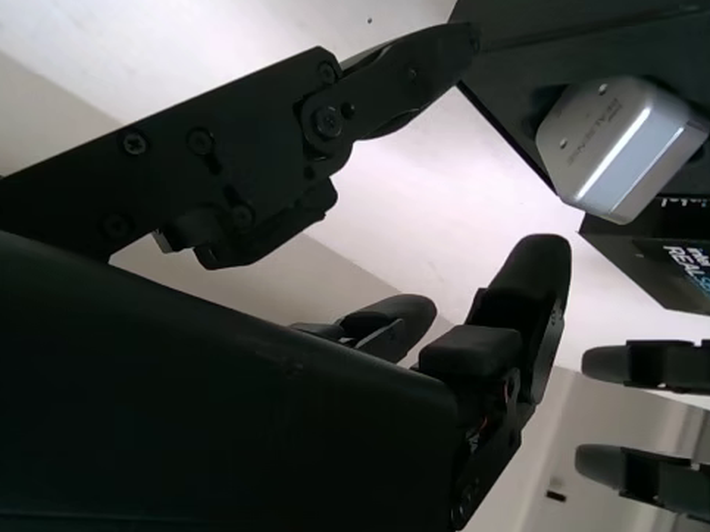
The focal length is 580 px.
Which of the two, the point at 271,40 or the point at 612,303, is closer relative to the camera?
the point at 271,40

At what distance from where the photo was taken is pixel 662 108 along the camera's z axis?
141 mm

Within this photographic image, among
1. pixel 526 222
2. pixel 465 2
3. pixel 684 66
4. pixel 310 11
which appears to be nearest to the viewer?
pixel 684 66

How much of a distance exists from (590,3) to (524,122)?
0.054 metres

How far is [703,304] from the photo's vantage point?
0.921 feet

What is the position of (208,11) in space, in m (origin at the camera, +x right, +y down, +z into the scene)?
(-0.077, -0.134, 0.304)

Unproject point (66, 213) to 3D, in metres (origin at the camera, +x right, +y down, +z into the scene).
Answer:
(-0.034, -0.006, 0.072)

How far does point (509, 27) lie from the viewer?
0.157 metres

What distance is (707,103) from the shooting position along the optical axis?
142 mm

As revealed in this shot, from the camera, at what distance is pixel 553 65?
0.154 metres

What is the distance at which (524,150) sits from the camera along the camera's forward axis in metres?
0.205

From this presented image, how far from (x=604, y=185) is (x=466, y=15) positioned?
69 millimetres

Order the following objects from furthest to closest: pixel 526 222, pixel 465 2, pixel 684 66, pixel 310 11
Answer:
pixel 526 222 → pixel 310 11 → pixel 465 2 → pixel 684 66

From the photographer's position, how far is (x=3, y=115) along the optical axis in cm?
59.5

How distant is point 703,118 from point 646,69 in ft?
0.073

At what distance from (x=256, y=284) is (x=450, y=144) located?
0.471m

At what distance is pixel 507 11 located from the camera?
6.32 inches

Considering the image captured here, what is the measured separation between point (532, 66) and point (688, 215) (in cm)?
11.4

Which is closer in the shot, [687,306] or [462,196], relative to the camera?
[687,306]

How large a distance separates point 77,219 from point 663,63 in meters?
0.135

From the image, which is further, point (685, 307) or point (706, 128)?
point (685, 307)

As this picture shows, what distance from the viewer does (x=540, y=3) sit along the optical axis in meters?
0.152

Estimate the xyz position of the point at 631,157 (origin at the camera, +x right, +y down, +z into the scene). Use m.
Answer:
(0.075, -0.029, 0.149)
